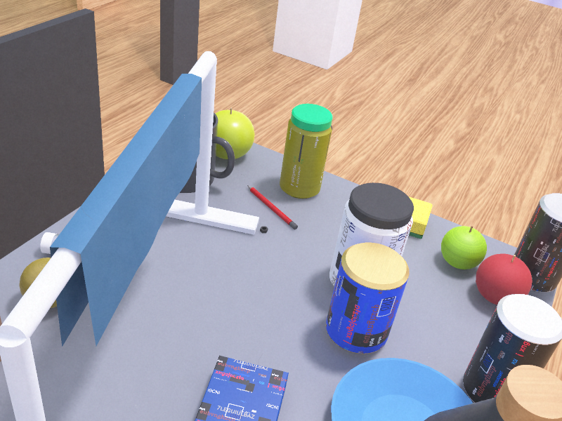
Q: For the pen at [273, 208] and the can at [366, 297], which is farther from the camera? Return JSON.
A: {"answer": "pen"}
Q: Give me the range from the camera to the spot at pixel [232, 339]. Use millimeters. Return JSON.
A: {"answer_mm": 688}
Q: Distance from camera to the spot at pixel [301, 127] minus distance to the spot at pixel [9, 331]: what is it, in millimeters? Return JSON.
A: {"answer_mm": 483}
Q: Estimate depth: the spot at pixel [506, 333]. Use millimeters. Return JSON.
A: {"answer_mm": 590}
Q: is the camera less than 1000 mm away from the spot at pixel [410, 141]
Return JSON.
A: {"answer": false}
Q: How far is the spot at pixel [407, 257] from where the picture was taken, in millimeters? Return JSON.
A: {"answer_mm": 840}
